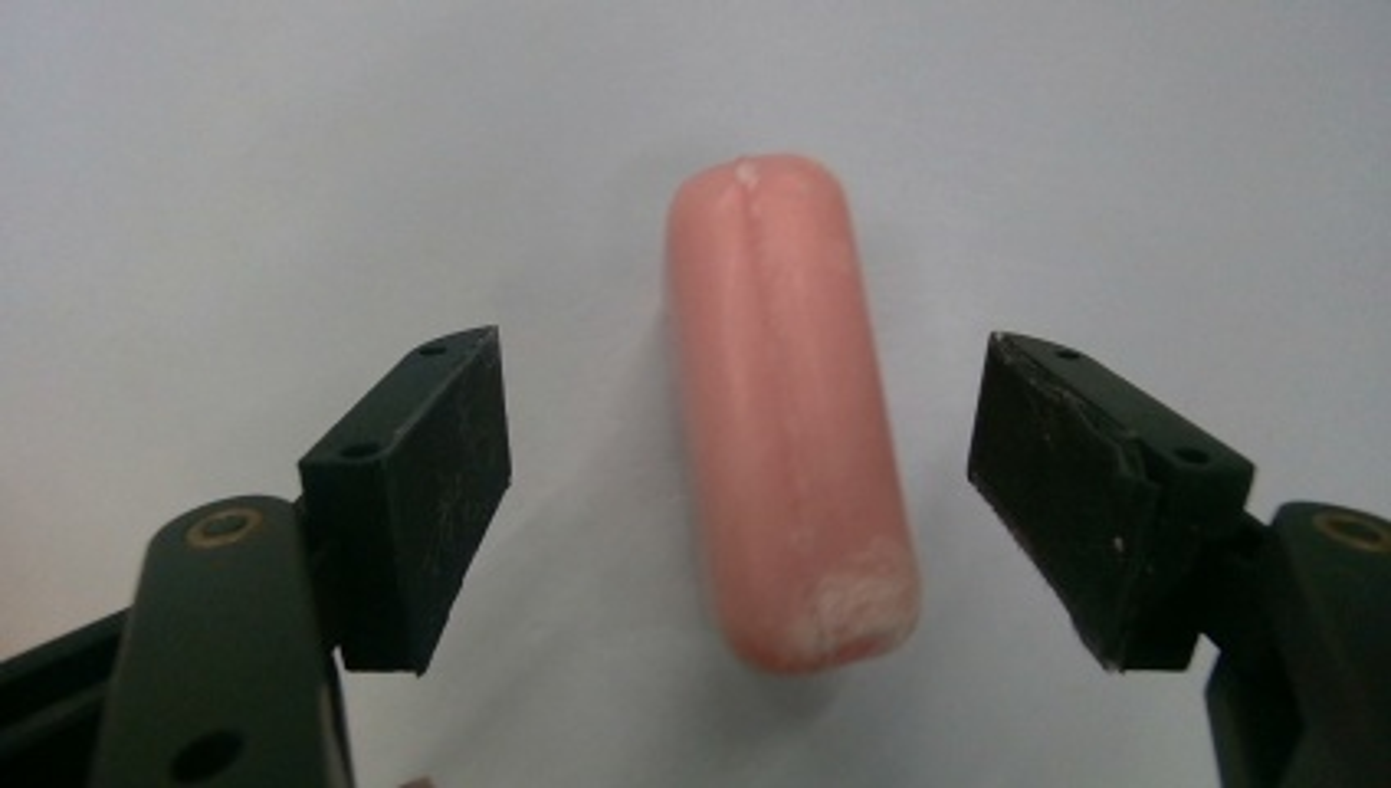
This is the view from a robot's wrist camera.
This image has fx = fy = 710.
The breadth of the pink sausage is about 29mm.
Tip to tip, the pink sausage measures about 75mm.
